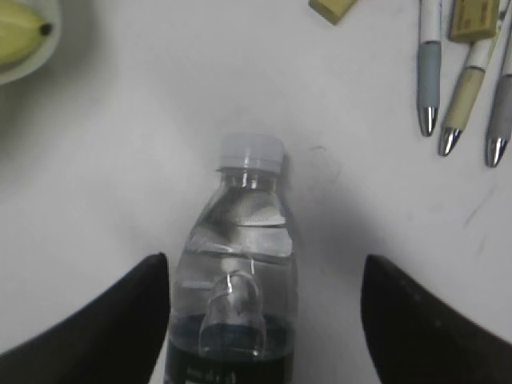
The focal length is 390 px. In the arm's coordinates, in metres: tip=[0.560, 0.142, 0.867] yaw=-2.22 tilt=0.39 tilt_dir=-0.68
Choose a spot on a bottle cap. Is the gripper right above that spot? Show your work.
Bottle cap: pixel (252, 153)
Going straight down, the gripper lands at: (259, 244)
Gap right in the image ≈ -0.004 m
Gap up in the image ≈ 0.050 m
Image right, in the arm's axes = (cos(yaw), sin(yaw)) = (cos(-2.22), sin(-2.22)) = (-0.605, -0.797)
Image up, in the arm's axes = (-sin(yaw), cos(yaw)) = (0.797, -0.605)
Move = gap right × image right + gap up × image up = -0.004 × (-0.605, -0.797) + 0.050 × (0.797, -0.605) = (0.042, -0.027) m
Target = tip + move = (0.560, 0.142) + (0.042, -0.027) = (0.602, 0.115) m
Distance to move = √(0.042² + (-0.027)²) = 0.050 m
Lined up (within 0.02 m)? 0.050 ≥ 0.02, so no
